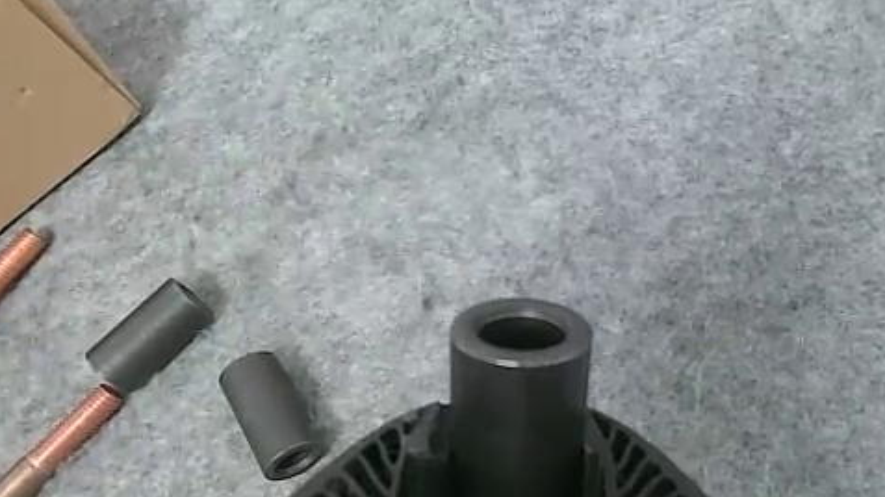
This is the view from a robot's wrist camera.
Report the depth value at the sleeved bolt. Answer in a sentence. The sleeved bolt is at a depth of 0.252 meters.
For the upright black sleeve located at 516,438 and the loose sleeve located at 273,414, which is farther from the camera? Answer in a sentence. Between the upright black sleeve located at 516,438 and the loose sleeve located at 273,414, the one lying at greater depth is the loose sleeve.
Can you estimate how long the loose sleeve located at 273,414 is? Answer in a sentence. The longest side of the loose sleeve located at 273,414 is approximately 0.037 meters.
